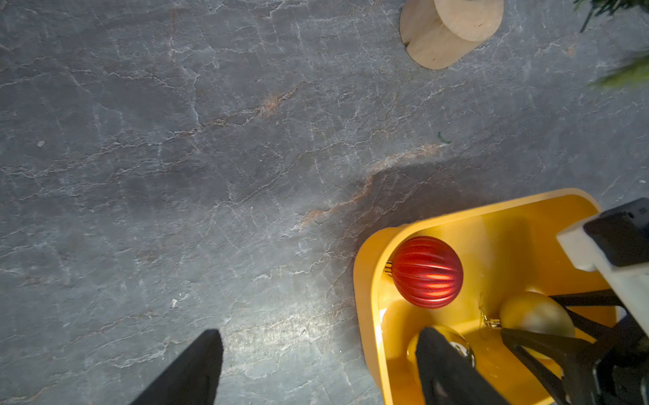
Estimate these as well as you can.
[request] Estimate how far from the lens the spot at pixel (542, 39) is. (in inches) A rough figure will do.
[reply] 12
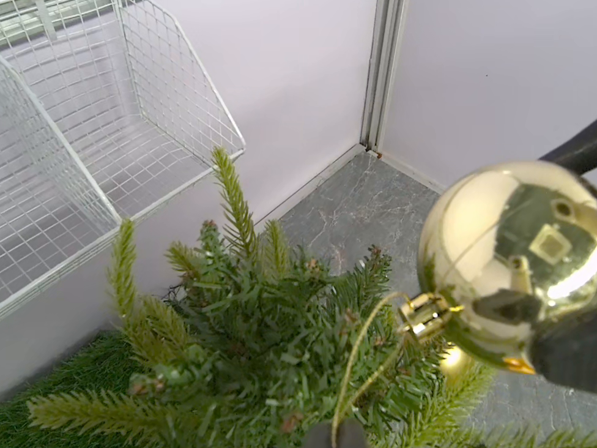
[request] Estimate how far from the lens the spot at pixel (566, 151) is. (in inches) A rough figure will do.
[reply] 5
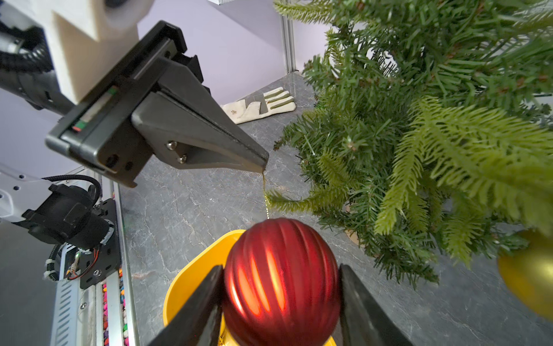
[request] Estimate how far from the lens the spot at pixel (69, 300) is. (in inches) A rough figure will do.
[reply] 15
